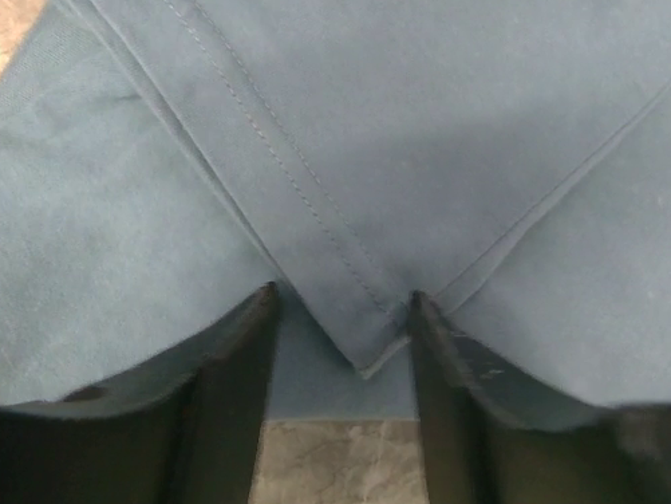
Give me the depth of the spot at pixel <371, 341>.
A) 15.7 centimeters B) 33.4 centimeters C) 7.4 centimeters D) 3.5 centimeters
A)
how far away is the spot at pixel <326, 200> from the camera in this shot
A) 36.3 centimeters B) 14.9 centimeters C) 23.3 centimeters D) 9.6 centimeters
B)
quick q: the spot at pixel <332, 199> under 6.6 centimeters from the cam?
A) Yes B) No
B)
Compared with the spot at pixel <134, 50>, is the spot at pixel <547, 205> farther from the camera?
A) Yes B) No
A)
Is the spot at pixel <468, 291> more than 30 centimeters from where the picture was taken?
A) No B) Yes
A)
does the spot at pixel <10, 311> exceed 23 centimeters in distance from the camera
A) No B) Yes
A)
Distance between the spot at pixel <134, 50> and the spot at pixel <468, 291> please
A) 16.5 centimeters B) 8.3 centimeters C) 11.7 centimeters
C)
